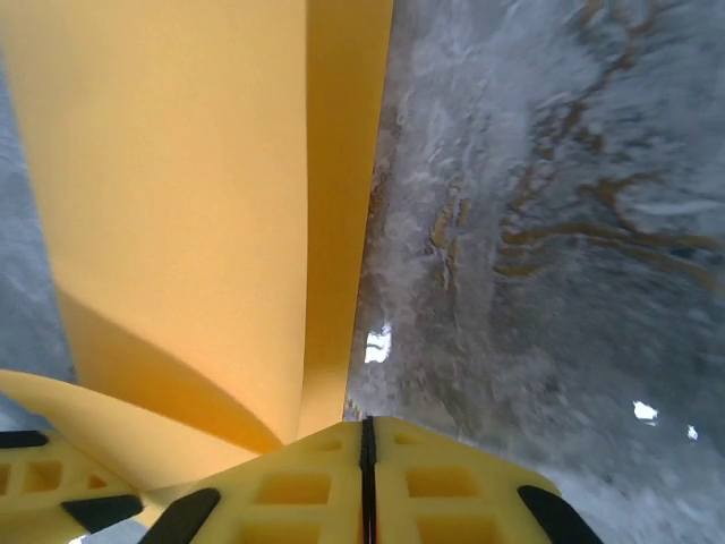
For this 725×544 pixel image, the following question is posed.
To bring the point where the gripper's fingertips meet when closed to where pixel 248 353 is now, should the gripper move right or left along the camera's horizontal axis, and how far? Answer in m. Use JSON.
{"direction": "left", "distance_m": 0.029}

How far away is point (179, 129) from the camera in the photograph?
0.092 m

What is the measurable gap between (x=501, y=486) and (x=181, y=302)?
0.279 ft

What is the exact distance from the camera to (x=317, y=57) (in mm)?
74

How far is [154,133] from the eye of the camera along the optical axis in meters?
0.095

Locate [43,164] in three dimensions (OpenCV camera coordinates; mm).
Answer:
(-85, -28, 116)

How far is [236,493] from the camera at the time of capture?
0.206ft

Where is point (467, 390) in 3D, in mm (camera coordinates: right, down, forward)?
(21, 24, 91)

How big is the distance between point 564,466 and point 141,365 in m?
0.114

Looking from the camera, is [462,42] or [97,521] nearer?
[462,42]

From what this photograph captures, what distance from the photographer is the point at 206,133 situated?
0.089 m

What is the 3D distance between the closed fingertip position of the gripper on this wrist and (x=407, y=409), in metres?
0.011

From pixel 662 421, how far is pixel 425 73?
0.073m

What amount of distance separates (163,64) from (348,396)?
8.2 centimetres

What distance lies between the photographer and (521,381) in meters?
0.086

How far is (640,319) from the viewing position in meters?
0.073

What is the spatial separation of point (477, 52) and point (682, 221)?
0.132 feet

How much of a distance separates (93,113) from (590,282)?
4.37 inches

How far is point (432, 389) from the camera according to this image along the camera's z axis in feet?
0.310

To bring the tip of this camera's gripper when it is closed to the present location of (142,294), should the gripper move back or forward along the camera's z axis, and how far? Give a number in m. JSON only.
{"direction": "forward", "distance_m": 0.023}

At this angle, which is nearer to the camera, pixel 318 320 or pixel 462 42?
pixel 462 42

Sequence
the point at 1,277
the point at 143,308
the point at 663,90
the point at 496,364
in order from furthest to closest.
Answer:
the point at 1,277
the point at 143,308
the point at 496,364
the point at 663,90

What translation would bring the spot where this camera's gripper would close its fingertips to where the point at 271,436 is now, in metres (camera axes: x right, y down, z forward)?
(-0.026, 0.008, 0.023)

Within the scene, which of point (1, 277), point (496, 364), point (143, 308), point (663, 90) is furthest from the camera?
point (1, 277)

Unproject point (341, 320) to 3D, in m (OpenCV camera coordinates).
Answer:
(-0.005, 0.010, 0.095)

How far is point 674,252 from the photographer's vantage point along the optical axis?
68 mm
